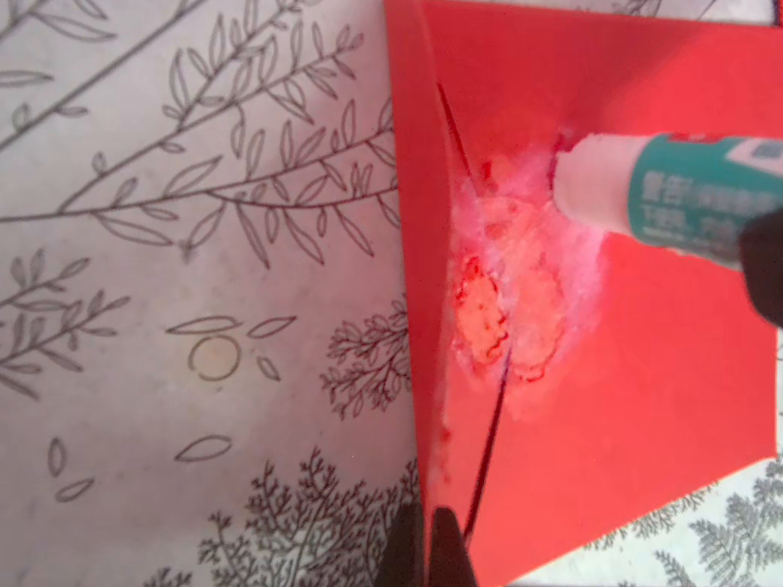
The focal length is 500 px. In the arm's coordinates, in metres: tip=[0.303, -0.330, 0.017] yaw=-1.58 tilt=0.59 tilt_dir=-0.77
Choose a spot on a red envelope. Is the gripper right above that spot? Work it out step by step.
Red envelope: pixel (640, 382)
Going straight down, the gripper lands at: (436, 519)
Offset right in the image ~ 0.049 m
Offset up in the image ~ 0.019 m
Image right, in the arm's axes = (cos(yaw), sin(yaw)) = (cos(-1.58), sin(-1.58)) = (-0.009, -1.000)
Image up, in the arm's axes = (-sin(yaw), cos(yaw)) = (1.000, -0.009)
Move = offset right * image right + offset up * image up = 0.049 * (-0.009, -1.000) + 0.019 * (1.000, -0.009) = (0.019, -0.049) m
Goal = tip + move = (0.303, -0.330) + (0.019, -0.049) = (0.322, -0.379) m
Length of the move = sqrt(0.019**2 + (-0.049)**2) = 0.053 m
Lined up (within 0.02 m)? 0.053 >= 0.02, so no
